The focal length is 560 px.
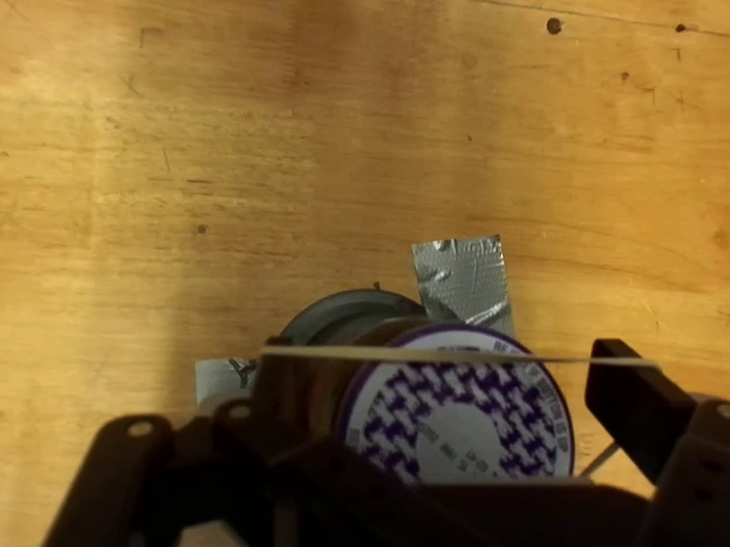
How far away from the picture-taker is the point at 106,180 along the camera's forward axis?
26.4 cm

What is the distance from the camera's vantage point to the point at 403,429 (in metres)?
0.146

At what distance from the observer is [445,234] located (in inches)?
11.53

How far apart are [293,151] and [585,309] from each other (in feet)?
0.574

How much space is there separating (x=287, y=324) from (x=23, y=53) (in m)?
0.184

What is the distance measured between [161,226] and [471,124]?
0.169 metres

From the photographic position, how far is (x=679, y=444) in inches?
3.91

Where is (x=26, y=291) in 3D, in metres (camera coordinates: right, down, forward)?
(-0.157, 0.008, 0.252)

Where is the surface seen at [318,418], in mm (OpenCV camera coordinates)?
(-14, 43, 162)

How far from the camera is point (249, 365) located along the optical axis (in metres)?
0.267

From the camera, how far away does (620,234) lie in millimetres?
310

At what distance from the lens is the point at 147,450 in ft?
0.323

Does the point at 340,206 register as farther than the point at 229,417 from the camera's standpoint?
Yes

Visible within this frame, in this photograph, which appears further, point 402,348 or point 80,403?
point 80,403

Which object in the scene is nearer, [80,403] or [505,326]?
[80,403]

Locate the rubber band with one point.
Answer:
(426, 354)

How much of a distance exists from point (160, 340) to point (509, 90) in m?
0.223

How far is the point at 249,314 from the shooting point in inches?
10.63
